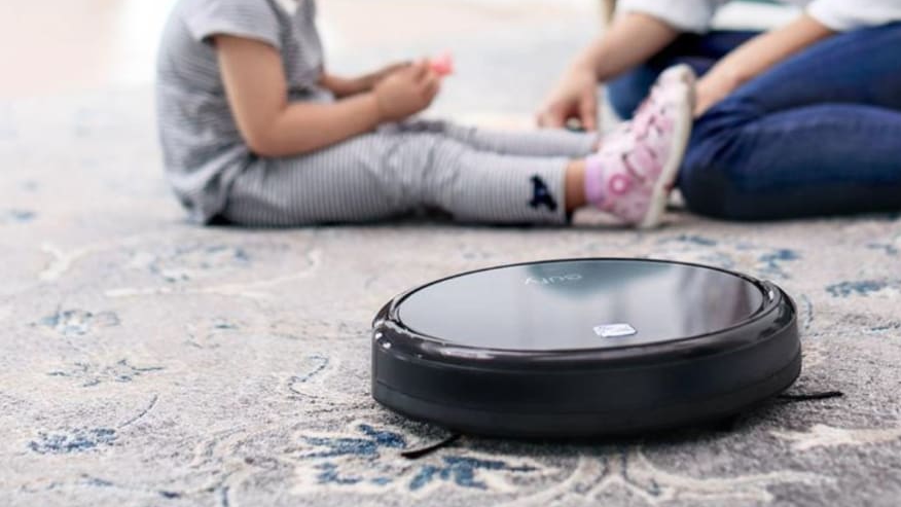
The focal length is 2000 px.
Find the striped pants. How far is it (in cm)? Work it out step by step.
Position in the image: (415, 179)
Edge pixels: (229, 191), (590, 148)
Size in pixels = √((590 − 229)² + (191 − 148)²) = 364 px
True size ≈ 38.2 cm
Distance = focal length × true size ÷ size in pixels = 2000 × 38.2 ÷ 364 = 209.9 cm
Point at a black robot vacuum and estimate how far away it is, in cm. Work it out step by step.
Position in the image: (584, 348)
Edge pixels: (374, 357), (797, 338)
Size in pixels = √((797 − 374)² + (357 − 338)²) = 423 px
True size ≈ 30.4 cm
Distance = focal length × true size ÷ size in pixels = 2000 × 30.4 ÷ 423 = 143.7 cm
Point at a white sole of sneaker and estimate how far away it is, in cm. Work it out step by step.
Position in the image: (674, 158)
Edge pixels: (651, 228), (692, 74)
Size in pixels = √((692 − 651)² + (228 − 74)²) = 159 px
True size ≈ 16.2 cm
Distance = focal length × true size ÷ size in pixels = 2000 × 16.2 ÷ 159 = 203.8 cm
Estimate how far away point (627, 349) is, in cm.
140.8
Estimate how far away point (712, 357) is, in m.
1.42
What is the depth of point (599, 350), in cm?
141.0
